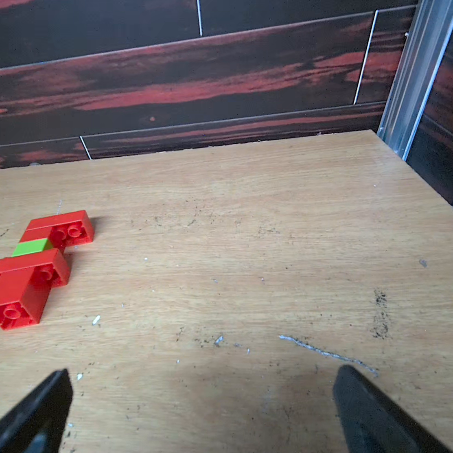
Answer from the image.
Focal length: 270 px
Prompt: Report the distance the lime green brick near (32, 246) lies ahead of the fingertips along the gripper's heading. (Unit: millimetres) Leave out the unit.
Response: 173

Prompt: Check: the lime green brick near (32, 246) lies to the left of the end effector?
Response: Yes

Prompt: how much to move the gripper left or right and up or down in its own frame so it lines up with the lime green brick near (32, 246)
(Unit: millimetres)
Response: 166 left; 51 down

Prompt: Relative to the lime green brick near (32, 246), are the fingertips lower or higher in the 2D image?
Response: Lower

